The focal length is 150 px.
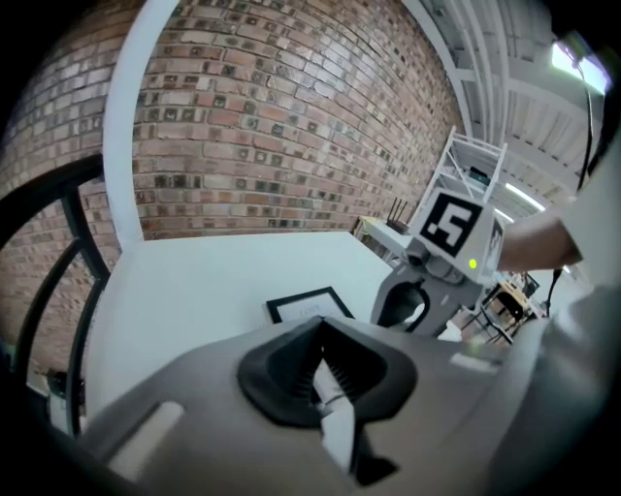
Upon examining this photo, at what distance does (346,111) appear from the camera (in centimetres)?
54.4

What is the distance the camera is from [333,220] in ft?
3.054

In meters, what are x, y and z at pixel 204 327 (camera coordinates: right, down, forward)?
(-0.177, 0.134, 0.186)

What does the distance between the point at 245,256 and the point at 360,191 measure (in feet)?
2.694

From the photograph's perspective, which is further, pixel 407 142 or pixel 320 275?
pixel 407 142

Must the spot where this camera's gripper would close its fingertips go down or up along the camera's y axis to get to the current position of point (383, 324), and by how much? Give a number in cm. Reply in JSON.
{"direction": "down", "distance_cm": 5.5}

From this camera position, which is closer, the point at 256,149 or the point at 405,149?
the point at 256,149

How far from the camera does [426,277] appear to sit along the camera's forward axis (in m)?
0.138

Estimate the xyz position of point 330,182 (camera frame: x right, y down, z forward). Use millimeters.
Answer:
(93, -343, 752)

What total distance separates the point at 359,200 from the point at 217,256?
89.2 centimetres

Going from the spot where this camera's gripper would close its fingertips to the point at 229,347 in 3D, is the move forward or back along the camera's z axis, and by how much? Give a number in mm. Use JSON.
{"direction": "back", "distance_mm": 50}

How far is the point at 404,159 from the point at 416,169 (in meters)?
0.267

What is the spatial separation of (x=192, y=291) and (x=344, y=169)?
833 millimetres

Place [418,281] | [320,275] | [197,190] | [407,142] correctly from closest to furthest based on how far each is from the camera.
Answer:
[418,281] → [320,275] → [197,190] → [407,142]

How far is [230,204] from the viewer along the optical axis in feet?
1.869

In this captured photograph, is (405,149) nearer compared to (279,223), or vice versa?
(279,223)

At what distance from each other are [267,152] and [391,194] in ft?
3.276

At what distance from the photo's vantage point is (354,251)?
0.539 m

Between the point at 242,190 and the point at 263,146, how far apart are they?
0.656 ft

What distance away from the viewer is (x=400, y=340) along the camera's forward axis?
6.1 centimetres

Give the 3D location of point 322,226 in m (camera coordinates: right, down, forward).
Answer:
(0.060, -0.124, 0.917)

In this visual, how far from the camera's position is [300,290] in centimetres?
32.1

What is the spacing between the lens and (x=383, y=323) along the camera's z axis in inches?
6.89

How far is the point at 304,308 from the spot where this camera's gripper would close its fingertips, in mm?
183

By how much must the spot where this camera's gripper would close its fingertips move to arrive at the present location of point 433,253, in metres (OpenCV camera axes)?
(0.115, -0.045, 0.015)

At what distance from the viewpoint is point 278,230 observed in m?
0.772

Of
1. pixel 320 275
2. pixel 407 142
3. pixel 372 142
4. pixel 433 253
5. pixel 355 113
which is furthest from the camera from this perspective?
pixel 407 142
